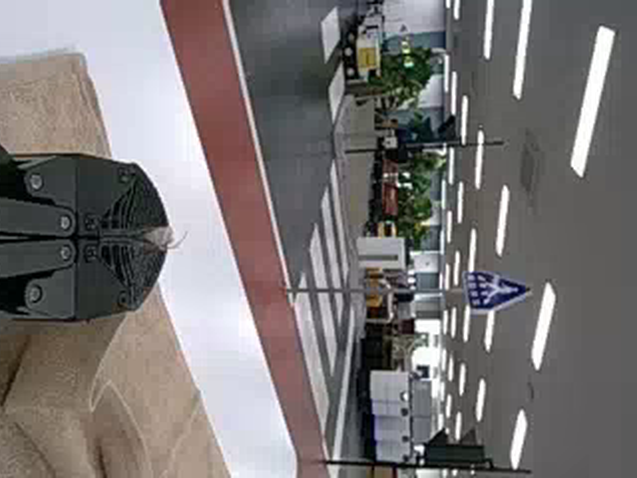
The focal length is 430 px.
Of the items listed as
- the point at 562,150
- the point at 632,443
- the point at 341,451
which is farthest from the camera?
the point at 341,451

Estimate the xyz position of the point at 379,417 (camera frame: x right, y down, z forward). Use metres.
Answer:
(1.243, 3.673, 8.902)

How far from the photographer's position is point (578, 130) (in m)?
4.042

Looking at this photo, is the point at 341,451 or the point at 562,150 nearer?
the point at 562,150

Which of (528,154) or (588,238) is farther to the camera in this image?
(528,154)

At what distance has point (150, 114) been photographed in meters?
0.473

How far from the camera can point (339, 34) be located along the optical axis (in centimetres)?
778.1

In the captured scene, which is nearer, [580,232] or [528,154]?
[580,232]

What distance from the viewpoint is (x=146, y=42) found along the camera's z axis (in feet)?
1.521

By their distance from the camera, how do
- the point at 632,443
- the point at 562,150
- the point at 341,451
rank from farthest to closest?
the point at 341,451, the point at 562,150, the point at 632,443

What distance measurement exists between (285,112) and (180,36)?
80.02 inches

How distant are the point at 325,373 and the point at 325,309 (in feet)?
2.693

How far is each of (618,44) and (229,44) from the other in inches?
114.99

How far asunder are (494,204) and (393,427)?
16.079ft

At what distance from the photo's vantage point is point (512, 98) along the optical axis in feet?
21.287

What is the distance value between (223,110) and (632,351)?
3.468 metres

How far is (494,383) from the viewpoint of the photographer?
8.135m

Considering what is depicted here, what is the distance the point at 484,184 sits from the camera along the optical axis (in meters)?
8.891

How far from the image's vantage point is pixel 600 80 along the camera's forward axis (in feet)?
11.728

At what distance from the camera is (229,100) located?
287.6 centimetres

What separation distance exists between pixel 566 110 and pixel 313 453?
4.612m

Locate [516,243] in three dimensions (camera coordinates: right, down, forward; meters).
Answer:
(3.003, 0.075, 6.588)

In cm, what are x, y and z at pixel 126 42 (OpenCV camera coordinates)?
(-19.7, -20.1, 43.4)
